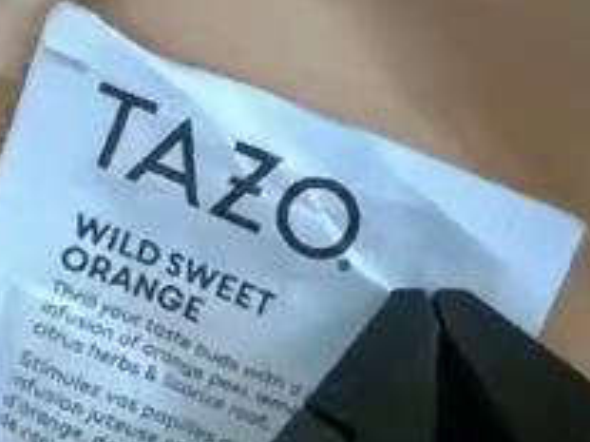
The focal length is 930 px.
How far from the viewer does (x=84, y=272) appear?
0.104 meters

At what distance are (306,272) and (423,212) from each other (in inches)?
0.55

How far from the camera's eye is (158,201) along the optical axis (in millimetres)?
101

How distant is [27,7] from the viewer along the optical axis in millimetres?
100

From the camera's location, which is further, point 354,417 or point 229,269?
point 229,269

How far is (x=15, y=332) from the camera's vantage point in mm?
106

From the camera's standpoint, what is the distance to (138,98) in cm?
10.0

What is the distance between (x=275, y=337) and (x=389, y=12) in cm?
3.7

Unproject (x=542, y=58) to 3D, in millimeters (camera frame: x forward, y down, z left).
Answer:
(92, -17, -26)

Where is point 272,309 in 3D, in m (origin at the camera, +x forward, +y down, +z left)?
(0.101, 0.009, 0.002)

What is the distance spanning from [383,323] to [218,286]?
0.75 inches

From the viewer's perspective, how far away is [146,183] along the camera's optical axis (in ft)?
0.332

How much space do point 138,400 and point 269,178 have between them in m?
0.029

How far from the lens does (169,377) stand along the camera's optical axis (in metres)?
0.103

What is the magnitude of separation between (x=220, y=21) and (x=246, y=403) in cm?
4.1

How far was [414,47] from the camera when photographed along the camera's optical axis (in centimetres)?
9.4

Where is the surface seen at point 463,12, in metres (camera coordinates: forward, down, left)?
(0.093, -0.021, -0.017)

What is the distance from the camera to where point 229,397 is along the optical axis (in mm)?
103

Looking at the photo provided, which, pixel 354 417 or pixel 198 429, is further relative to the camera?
pixel 198 429
